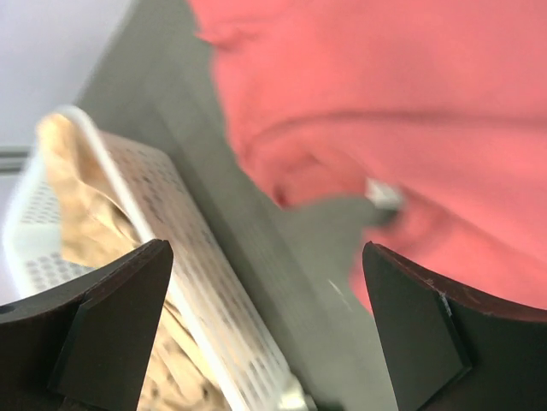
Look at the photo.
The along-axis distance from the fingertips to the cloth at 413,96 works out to 131 millimeters.
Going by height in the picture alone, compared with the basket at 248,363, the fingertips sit higher.
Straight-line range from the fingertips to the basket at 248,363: 169 millimeters.
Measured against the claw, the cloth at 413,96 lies right.
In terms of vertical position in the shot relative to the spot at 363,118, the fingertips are further down.
